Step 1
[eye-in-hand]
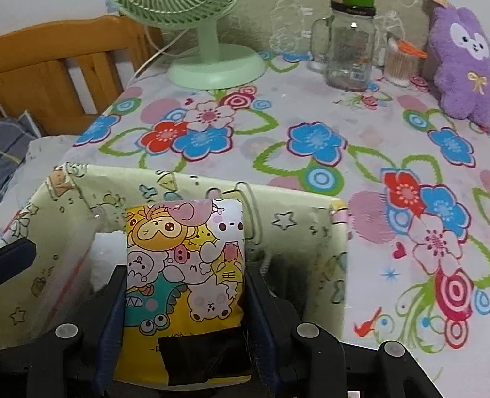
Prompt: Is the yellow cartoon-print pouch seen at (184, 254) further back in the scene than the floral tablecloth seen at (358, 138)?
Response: Nope

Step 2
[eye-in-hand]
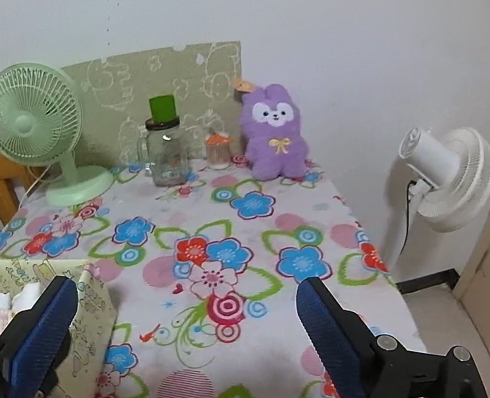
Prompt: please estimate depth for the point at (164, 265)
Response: Approximately 414 millimeters

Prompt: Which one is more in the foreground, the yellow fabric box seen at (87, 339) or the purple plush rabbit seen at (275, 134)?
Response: The yellow fabric box

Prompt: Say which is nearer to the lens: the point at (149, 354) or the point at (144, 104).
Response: The point at (149, 354)

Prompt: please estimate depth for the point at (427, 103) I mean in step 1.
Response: Approximately 428 millimeters

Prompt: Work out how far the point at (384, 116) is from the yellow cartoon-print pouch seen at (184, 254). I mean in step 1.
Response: Approximately 390 millimeters

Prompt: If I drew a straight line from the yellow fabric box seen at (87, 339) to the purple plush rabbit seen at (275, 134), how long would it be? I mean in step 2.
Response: Approximately 506 millimeters

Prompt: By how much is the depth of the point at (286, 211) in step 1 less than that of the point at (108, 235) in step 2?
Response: 307 millimeters

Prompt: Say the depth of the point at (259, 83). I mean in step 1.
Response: Approximately 453 millimeters

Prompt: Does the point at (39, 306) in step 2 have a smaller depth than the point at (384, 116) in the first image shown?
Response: Yep

